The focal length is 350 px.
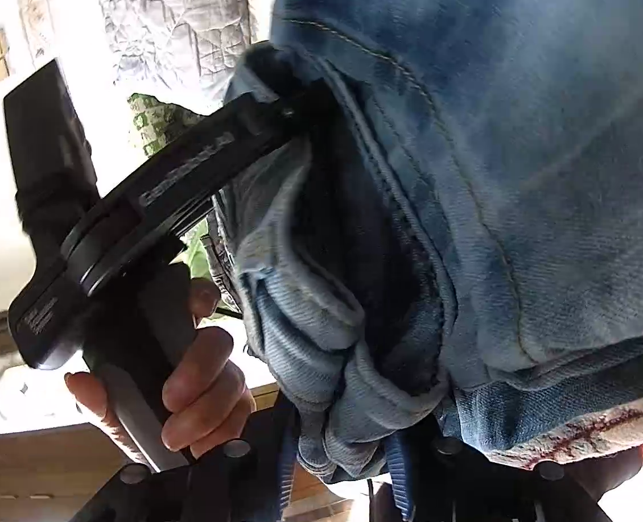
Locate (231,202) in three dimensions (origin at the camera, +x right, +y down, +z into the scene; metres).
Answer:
(-0.035, -0.023, 0.132)

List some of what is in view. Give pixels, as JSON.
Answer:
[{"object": "jeans", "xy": [556, 127]}]

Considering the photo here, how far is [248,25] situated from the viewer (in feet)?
1.429

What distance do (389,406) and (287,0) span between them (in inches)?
6.13

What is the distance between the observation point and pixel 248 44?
0.477 metres

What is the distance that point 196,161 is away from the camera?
0.371ft

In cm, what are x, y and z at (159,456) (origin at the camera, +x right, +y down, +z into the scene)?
(-8.0, 9.3, 13.7)

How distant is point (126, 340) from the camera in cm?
13.7

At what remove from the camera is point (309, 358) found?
0.321 feet

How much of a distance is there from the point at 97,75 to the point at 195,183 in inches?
40.32

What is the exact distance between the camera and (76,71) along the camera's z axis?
0.710 metres

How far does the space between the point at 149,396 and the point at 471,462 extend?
0.447 ft

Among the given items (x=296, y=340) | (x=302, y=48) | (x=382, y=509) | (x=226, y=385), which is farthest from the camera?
(x=382, y=509)

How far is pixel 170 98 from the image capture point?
573 mm

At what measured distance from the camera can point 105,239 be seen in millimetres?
104

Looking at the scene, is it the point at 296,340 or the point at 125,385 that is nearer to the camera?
the point at 296,340

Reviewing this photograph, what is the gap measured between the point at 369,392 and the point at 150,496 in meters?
0.067

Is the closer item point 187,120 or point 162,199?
point 162,199
